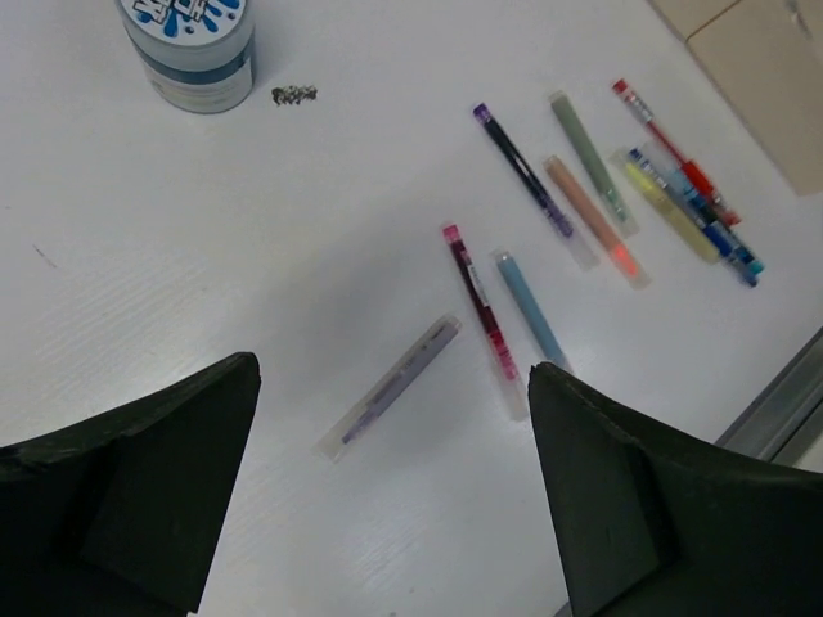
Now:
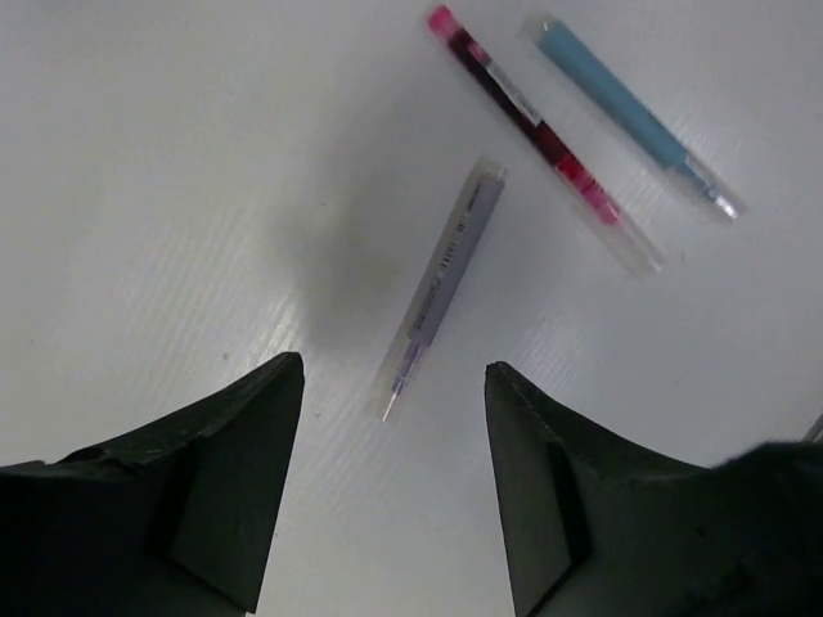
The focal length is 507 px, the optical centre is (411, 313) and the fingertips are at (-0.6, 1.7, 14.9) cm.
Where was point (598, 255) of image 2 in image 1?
[498, 397]
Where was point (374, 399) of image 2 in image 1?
[326, 443]
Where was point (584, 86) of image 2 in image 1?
[516, 296]
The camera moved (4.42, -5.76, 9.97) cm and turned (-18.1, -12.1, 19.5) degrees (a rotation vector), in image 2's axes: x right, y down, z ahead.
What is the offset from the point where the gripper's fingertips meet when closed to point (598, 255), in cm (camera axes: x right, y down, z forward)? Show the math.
Match in image 1: (498, 397)
Lens distortion: small
Without the rotation = (498, 397) rotated by (18.1, 12.1, -19.5) degrees = (611, 182)
Shift in y = 182 - 255 = -73 px
Pixels from centre = 182 - 313 = -131 px
Depth = (focal length · move down - pixels from centre · move ahead) / shift = (507 · (-5.76) - (-131) · 9.97) / (-73) = (-2920.32 - (-1306.07)) / (-73) = -1614.25 / (-73) = 22.1 cm
Right of the camera = (x - centre x) · depth / focal length = (598 - 411) · 22.1 / 507 = 8.2 cm
Down from the camera = (y - centre y) · depth / focal length = (255 - 313) · 22.1 / 507 = -2.5 cm
Offset = (right, down, depth) - fingertips = (8.2, -2.5, 22.1) - (-0.6, 1.7, 14.9) = (8.8, -4.2, 7.2) cm
Between the fingers? no
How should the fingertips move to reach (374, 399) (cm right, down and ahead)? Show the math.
Match in image 1: (326, 443)
Lens distortion: small
Without the rotation = (326, 443) rotated by (18.1, 12.1, -19.5) degrees = (453, 284)
Shift in y = 284 - 399 = -115 px
Pixels from centre = 284 - 313 = -29 px
Depth = (focal length · move down - pixels from centre · move ahead) / shift = (507 · (-5.76) - (-29) · 9.97) / (-115) = (-2920.32 - (-289.13)) / (-115) = -2631.19 / (-115) = 22.9 cm
Right of the camera = (x - centre x) · depth / focal length = (374 - 411) · 22.9 / 507 = -1.7 cm
Down from the camera = (y - centre y) · depth / focal length = (399 - 313) · 22.9 / 507 = 3.9 cm
Offset = (right, down, depth) - fingertips = (-1.7, 3.9, 22.9) - (-0.6, 1.7, 14.9) = (-1.1, 2.2, 8.0) cm
Between the fingers? no
